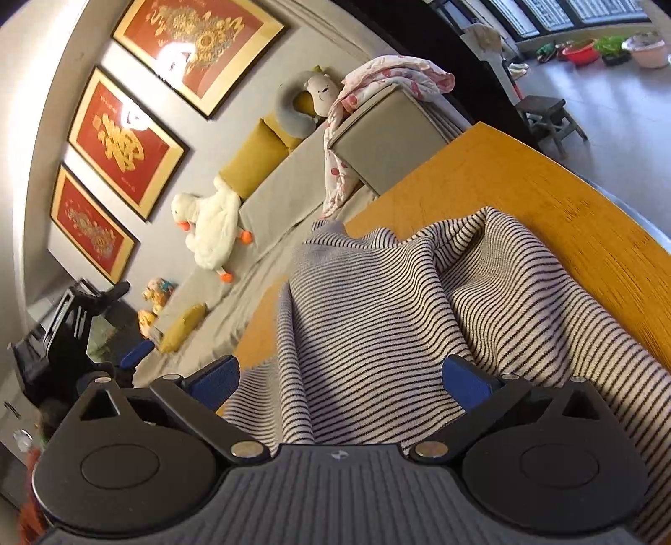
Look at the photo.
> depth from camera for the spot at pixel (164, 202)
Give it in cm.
About 178.8 centimeters
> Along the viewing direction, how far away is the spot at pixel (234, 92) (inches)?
About 53.8 inches
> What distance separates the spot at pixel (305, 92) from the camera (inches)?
About 47.8 inches
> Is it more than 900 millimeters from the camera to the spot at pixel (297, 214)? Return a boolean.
True
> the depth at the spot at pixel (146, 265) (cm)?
About 209.8 centimeters
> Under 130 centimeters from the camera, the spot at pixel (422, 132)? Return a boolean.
True
